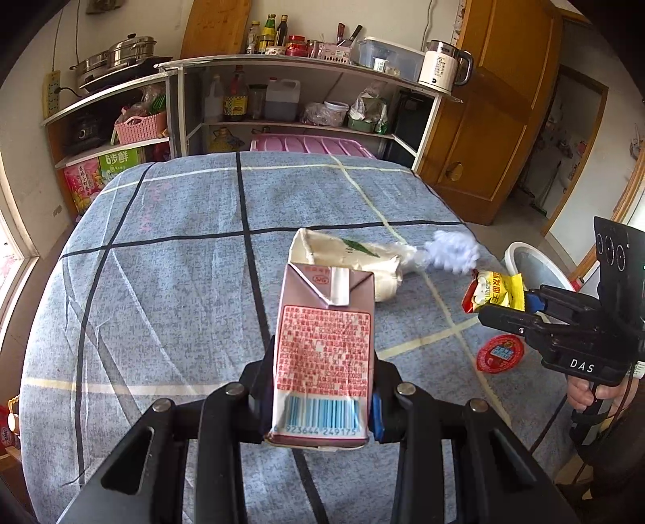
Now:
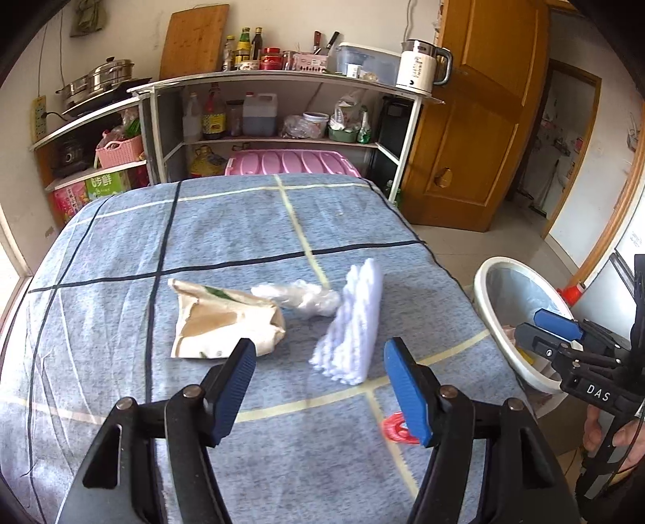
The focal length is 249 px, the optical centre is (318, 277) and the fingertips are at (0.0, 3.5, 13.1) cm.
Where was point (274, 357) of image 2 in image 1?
[385, 305]
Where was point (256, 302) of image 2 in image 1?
[386, 255]
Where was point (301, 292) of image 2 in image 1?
[403, 251]
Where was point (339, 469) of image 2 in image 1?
[452, 394]
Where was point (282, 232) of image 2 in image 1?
[357, 204]
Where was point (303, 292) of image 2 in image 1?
[404, 251]
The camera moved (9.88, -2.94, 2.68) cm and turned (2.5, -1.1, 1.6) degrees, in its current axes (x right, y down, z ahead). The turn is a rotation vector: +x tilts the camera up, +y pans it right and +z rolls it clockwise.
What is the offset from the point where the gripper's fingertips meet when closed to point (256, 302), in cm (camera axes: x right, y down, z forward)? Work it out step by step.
Match in image 1: (386, 255)
Lens distortion: small
Corrected for the turn = (386, 255) rotated by (-2.5, 1.1, -1.6) degrees = (390, 264)
Shift in x = 390 - 256 = 134 px
Pixels from centre = 390 - 318 = 72 px
Depth = (focal length * move right - pixels from centre * move ahead) / shift = (249 * 9.88 - 72 * 2.68) / 134 = (2460.12 - 192.96) / 134 = 2267.16 / 134 = 16.9 cm
Right of the camera = (x - centre x) * depth / focal length = (256 - 318) * 16.9 / 249 = -4.2 cm
Down from the camera = (y - centre y) * depth / focal length = (302 - 277) * 16.9 / 249 = 1.7 cm
Offset = (right, down, depth) - fingertips = (-4.2, 1.7, 16.9) - (0.0, 3.5, 13.1) = (-4.2, -1.8, 3.8) cm
Between the fingers? no
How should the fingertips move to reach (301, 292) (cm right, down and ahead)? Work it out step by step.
Match in image 1: (403, 251)
Lens distortion: small
Corrected for the turn = (403, 251) rotated by (-2.5, 1.1, -1.6) degrees = (407, 259)
Shift in x = 407 - 301 = 106 px
Pixels from centre = 407 - 318 = 89 px
Depth = (focal length * move right - pixels from centre * move ahead) / shift = (249 * 9.88 - 89 * 2.68) / 106 = (2460.12 - 238.52) / 106 = 2221.6 / 106 = 21.0 cm
Right of the camera = (x - centre x) * depth / focal length = (301 - 318) * 21.0 / 249 = -1.4 cm
Down from the camera = (y - centre y) * depth / focal length = (292 - 277) * 21.0 / 249 = 1.3 cm
Offset = (right, down, depth) - fingertips = (-1.4, 1.3, 21.0) - (0.0, 3.5, 13.1) = (-1.4, -2.2, 7.9) cm
Between the fingers? no
